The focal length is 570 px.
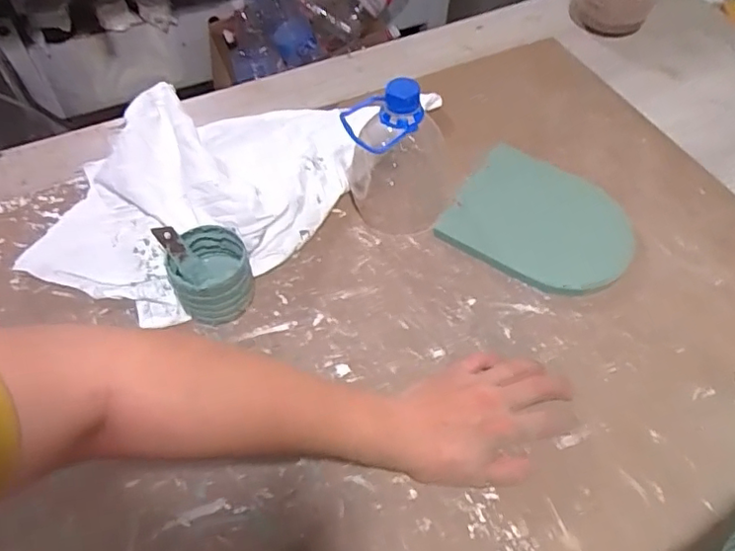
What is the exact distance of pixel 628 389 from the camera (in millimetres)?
477

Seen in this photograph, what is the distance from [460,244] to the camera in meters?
0.560

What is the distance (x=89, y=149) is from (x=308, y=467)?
0.455 metres

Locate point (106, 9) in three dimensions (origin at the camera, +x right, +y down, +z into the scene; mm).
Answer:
(-684, -697, 1483)

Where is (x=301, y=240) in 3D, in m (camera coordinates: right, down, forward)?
(-0.064, -0.034, 0.548)

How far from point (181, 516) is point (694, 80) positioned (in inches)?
29.94

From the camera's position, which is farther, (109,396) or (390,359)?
(390,359)

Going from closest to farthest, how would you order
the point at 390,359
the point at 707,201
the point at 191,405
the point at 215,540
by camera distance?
the point at 191,405 < the point at 215,540 < the point at 390,359 < the point at 707,201

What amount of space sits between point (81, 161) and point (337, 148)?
295mm

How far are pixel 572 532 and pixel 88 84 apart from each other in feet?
5.579

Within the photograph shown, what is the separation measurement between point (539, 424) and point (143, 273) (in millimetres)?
367

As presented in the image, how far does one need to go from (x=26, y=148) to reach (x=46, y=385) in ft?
1.659

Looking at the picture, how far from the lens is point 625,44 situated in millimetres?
766

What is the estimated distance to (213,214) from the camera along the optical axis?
529 millimetres

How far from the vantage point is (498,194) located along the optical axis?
566mm

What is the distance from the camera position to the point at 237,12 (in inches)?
58.98

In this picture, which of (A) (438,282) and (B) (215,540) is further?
(A) (438,282)

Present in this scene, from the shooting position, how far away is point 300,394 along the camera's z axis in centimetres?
36.3

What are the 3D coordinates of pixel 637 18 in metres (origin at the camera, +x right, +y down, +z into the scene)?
(0.356, -0.340, 0.747)

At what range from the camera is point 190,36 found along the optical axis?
1.552m

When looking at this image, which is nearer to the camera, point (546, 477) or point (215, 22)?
point (546, 477)

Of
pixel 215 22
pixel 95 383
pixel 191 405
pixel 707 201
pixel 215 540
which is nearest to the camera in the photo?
pixel 95 383

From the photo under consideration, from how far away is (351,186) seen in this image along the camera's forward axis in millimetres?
569
